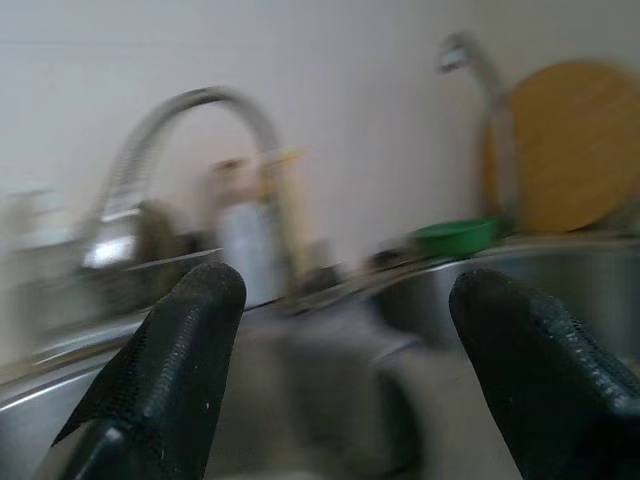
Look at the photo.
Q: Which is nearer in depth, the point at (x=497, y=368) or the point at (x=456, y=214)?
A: The point at (x=497, y=368)
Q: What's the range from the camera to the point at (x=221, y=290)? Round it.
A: 9 cm
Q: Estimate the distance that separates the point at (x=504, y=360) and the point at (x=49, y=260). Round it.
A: 45 cm
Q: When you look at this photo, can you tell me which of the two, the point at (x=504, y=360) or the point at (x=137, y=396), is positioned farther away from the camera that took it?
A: The point at (x=504, y=360)
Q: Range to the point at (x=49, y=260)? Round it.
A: 41 cm
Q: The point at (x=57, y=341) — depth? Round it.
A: 40 cm
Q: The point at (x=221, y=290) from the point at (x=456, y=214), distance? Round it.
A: 75 cm
